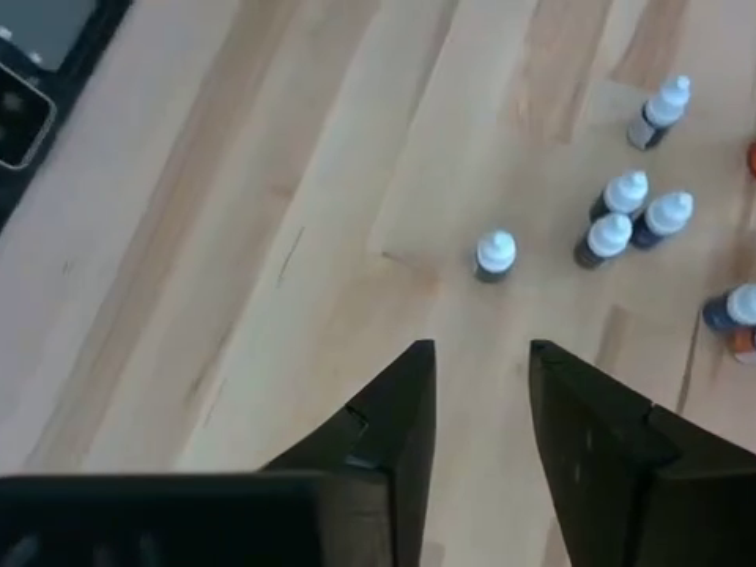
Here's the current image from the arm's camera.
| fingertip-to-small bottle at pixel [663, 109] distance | 20 cm |
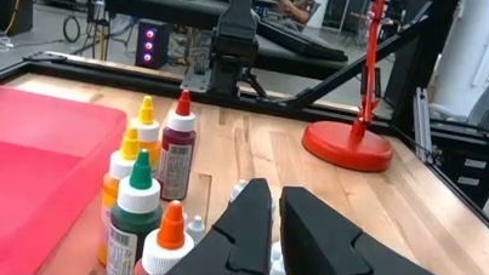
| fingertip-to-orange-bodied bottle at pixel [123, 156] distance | 21 cm |
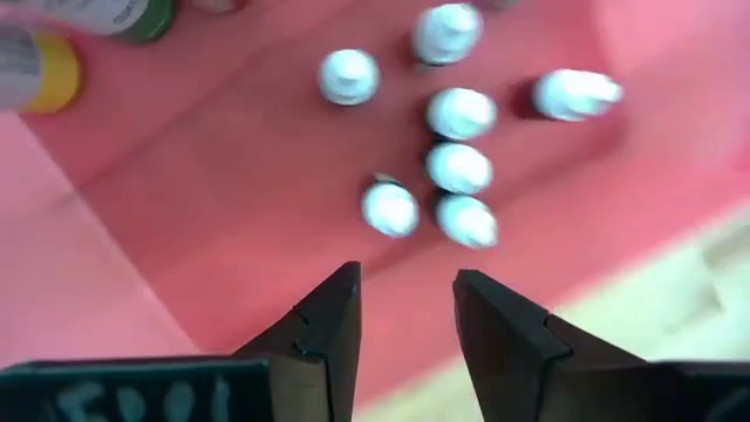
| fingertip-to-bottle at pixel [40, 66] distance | 14 cm |
